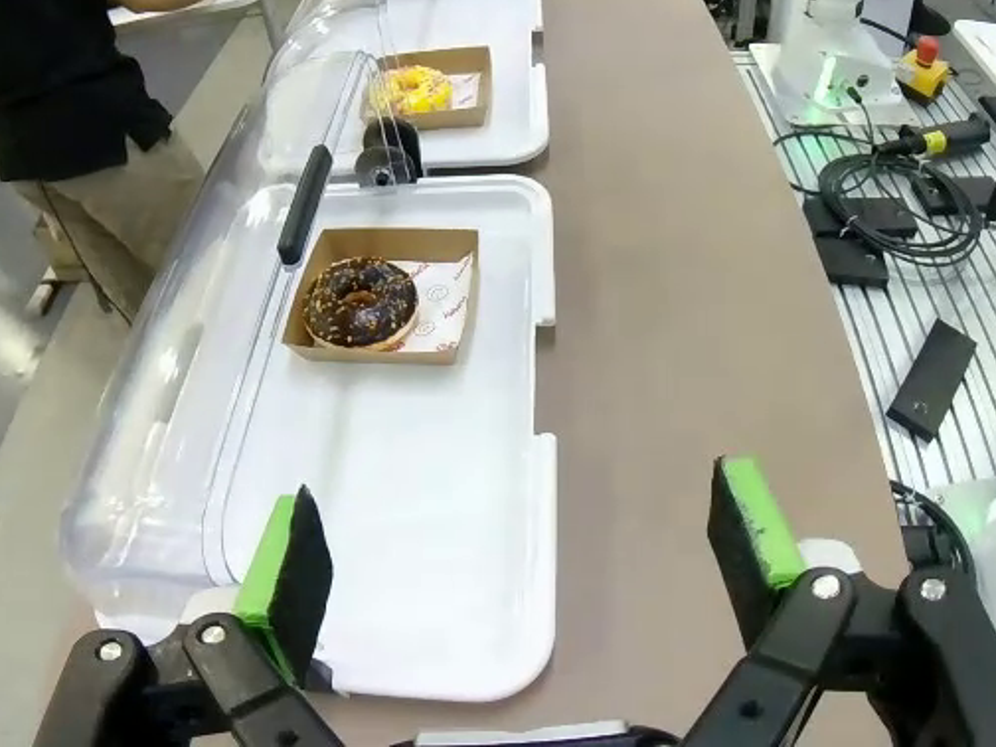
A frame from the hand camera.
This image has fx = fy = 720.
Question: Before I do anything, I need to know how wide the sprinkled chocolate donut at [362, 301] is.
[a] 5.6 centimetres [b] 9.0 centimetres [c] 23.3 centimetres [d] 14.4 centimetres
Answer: b

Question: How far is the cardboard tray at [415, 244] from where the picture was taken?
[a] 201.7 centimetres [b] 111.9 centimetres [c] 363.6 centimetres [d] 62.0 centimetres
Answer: d

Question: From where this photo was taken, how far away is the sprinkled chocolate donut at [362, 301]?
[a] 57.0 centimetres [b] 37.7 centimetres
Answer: a

